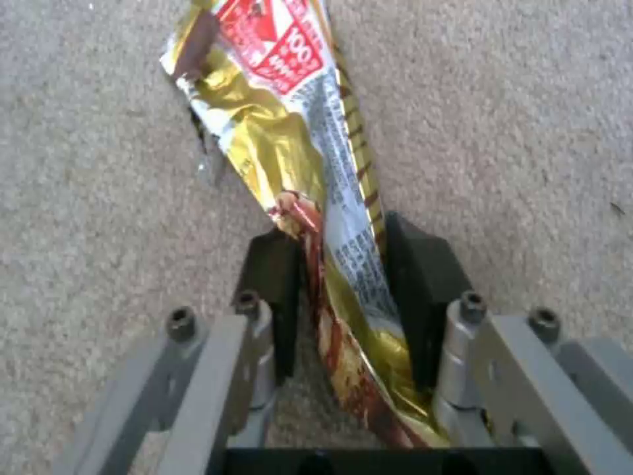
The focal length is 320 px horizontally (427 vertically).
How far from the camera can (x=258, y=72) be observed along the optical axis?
0.122 meters

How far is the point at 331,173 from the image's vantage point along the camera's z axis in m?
0.119
